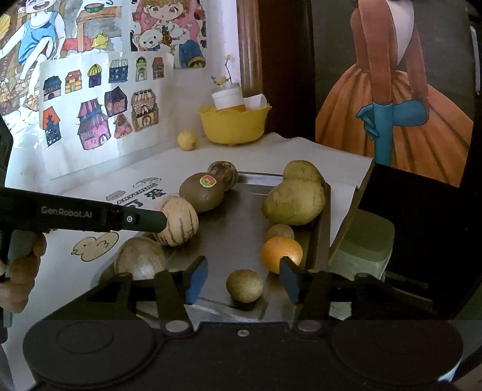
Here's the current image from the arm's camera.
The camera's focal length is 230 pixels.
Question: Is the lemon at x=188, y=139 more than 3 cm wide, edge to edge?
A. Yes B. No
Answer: A. Yes

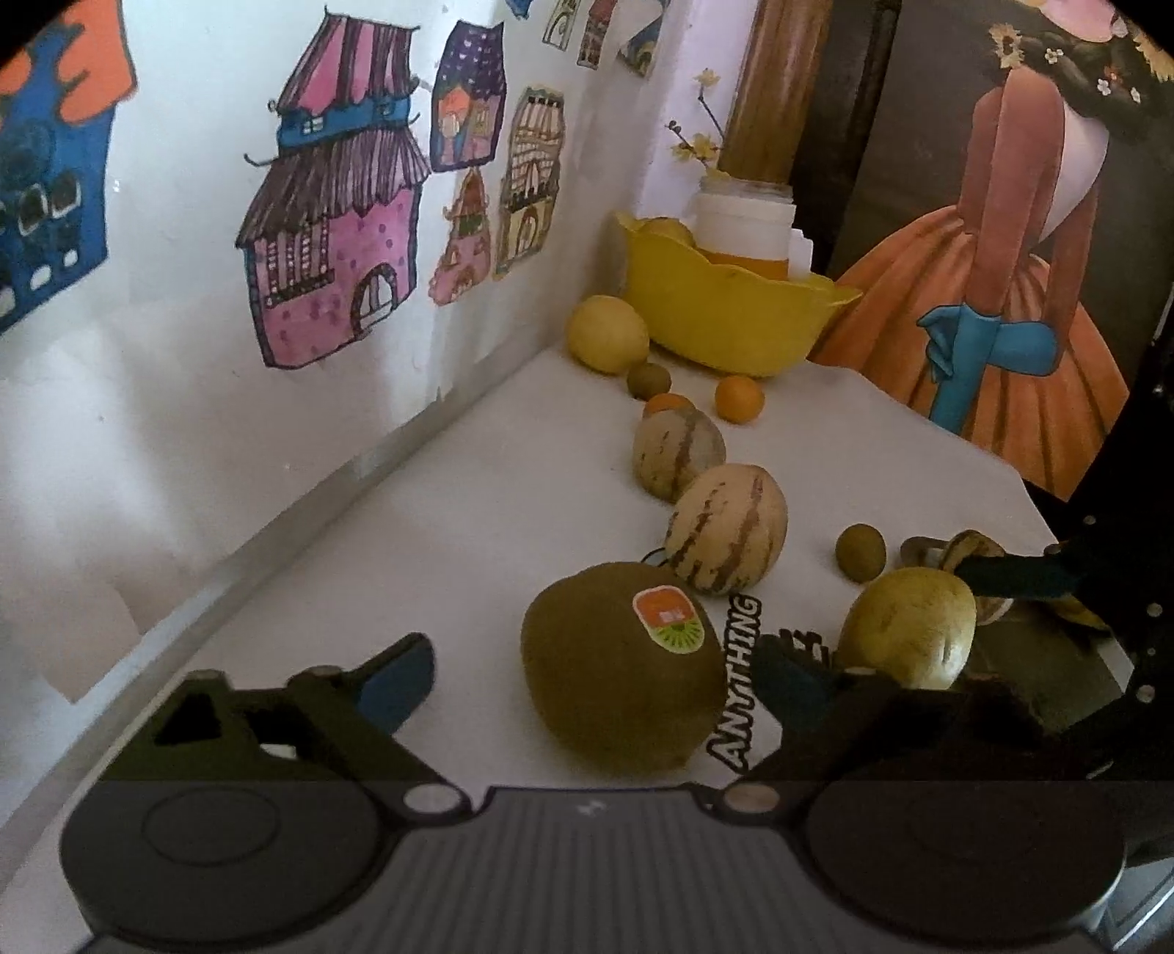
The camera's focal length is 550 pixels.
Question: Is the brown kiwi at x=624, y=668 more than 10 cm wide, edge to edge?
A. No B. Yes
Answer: A. No

